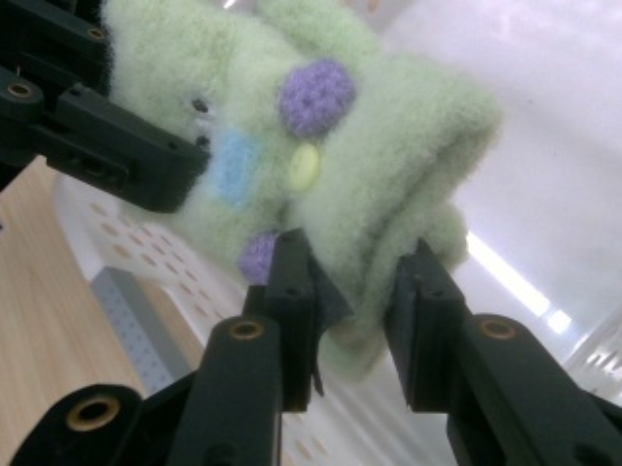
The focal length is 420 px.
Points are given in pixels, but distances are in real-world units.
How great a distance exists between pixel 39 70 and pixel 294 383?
13.0cm

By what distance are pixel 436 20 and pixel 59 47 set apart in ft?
0.68

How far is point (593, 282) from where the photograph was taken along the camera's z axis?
0.576ft

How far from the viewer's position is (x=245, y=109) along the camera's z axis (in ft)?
0.38

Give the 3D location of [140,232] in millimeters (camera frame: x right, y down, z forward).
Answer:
(-87, 0, 214)

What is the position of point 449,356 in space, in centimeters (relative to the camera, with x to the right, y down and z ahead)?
(2.5, 2.2, 7.5)

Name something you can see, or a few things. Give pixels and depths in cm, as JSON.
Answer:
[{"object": "fleece", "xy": [313, 144], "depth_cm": 10.5}]

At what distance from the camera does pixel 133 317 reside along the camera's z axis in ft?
0.49

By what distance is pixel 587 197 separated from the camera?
0.19m

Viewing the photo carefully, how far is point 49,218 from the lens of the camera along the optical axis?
0.32 meters

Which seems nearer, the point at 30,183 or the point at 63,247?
the point at 63,247

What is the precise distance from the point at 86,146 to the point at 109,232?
0.09 meters

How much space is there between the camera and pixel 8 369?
0.899 feet

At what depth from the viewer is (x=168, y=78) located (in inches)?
4.75

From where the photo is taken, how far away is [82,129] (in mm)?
109

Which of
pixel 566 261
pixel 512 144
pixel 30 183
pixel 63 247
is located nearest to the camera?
pixel 566 261

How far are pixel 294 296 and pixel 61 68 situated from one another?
0.383ft

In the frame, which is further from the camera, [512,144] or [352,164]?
[512,144]
